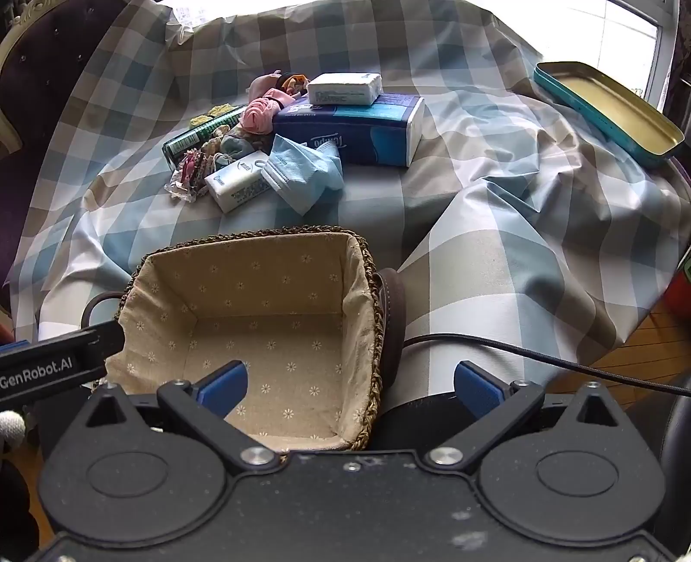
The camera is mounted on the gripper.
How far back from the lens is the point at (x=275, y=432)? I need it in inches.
10.5 in

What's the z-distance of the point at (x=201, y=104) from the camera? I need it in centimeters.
58.1 cm

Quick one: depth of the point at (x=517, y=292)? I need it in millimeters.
214 mm

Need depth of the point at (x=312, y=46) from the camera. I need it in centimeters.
53.8 cm

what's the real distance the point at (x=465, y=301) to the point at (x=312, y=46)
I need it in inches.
24.8 in

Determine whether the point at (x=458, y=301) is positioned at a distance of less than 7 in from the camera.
no

